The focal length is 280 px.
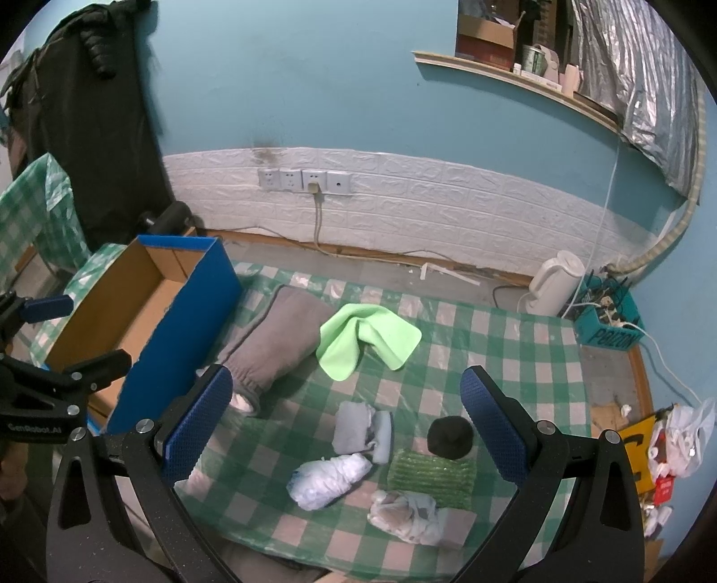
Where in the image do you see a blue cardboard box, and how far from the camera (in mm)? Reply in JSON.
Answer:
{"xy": [179, 323], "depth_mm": 298}

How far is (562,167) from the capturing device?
1.939 feet

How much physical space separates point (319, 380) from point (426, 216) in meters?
0.706

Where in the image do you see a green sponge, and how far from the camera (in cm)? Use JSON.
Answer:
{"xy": [430, 478], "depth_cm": 25.5}

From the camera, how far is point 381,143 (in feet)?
2.402

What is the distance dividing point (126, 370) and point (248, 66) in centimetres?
88.6

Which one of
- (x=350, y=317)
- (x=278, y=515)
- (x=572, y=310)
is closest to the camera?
(x=278, y=515)

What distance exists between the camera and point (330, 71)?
1.942 ft

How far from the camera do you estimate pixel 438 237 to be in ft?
3.027

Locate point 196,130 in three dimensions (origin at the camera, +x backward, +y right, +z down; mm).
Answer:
(-796, -561, -596)

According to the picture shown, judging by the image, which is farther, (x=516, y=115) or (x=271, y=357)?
(x=516, y=115)

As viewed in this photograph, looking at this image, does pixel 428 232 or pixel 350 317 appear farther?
pixel 428 232

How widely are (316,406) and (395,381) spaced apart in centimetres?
11.1

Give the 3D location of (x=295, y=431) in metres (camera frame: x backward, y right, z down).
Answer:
(-0.305, -0.063, 0.173)

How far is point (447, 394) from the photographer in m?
0.340

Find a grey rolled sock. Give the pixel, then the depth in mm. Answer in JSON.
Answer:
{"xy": [354, 426], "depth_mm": 279}

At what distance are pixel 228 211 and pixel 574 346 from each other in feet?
3.963

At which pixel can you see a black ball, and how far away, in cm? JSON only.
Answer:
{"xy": [451, 437], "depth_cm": 25.9}

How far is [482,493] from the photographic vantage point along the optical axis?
0.240 meters

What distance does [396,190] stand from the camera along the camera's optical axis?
2.742ft

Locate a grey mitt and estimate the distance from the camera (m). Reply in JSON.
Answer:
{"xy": [274, 341], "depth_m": 0.324}

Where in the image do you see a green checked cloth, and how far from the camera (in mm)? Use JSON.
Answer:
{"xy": [516, 359], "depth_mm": 360}

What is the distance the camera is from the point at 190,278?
1.014 ft
